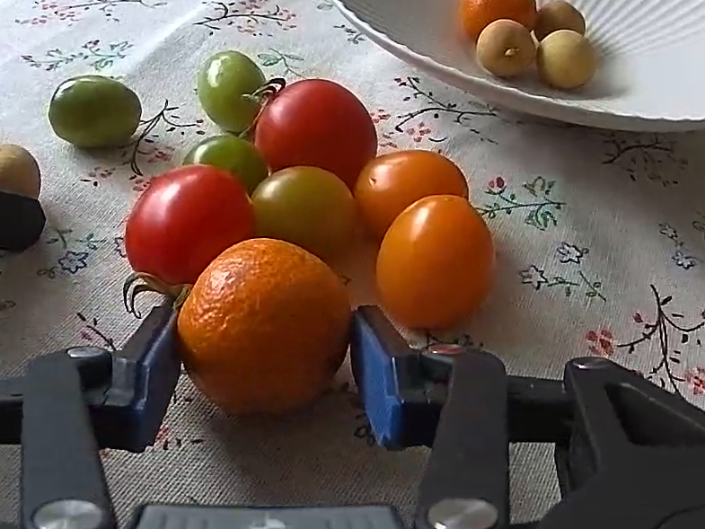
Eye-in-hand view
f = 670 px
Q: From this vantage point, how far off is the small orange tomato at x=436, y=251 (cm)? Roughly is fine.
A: 16 cm
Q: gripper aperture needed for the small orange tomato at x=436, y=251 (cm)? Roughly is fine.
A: 3 cm
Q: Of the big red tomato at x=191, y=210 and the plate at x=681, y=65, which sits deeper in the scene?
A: The plate
